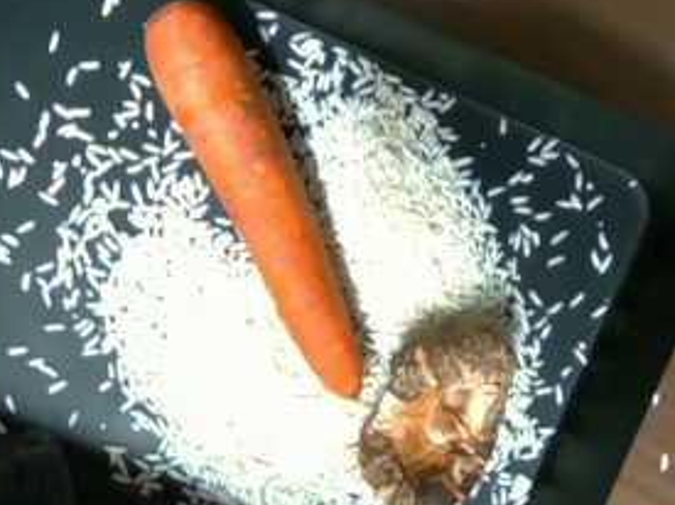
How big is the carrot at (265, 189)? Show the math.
Real size: about 12.9 cm
Edge pixels: (166, 5), (363, 370)
Size in pixels = sqrt((363 - 166)^2 + (370 - 5)^2) = 415 px
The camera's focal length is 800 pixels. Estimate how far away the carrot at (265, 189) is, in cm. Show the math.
Distance from the camera = focal length * real size / size in pixels = 800 * 12.9 / 415 = 24.9 cm
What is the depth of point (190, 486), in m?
0.267
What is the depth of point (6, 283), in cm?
26.0
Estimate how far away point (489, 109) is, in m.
0.274
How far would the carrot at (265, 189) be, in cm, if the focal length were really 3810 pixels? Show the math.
Distance from the camera = focal length * real size / size in pixels = 3810 * 12.9 / 415 = 118.4 cm
